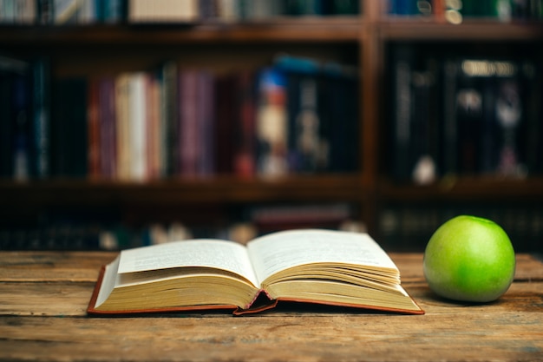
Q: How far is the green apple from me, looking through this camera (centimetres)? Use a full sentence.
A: Relative to the camera, the green apple sits at a depth of 80.6 cm.
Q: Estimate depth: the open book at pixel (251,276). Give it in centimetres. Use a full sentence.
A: In camera coordinates, the open book at pixel (251,276) has a depth of 82.2 cm.
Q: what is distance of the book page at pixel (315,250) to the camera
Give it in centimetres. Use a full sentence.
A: Relative to the camera, the book page at pixel (315,250) sits at a depth of 85.7 cm.
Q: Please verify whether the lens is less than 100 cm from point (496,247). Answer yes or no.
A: Yes
